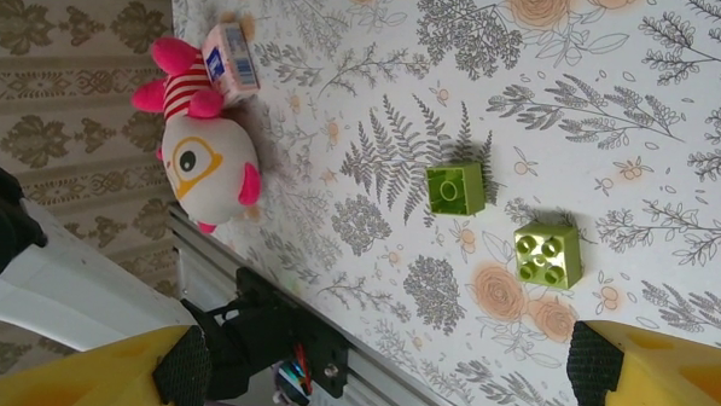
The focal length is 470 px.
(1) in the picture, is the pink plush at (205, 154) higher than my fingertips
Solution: Yes.
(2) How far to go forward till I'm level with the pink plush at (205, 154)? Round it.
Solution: The fingertips would come level with the pink plush at (205, 154) after a forward move of 14 inches.
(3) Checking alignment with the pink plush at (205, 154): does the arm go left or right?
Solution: For alignment with the pink plush at (205, 154), the direction of travel is left.
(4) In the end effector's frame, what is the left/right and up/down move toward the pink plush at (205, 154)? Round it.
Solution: The alignment correction needed for the pink plush at (205, 154) in the gripper frame is 7 inches left and 4 inches down.
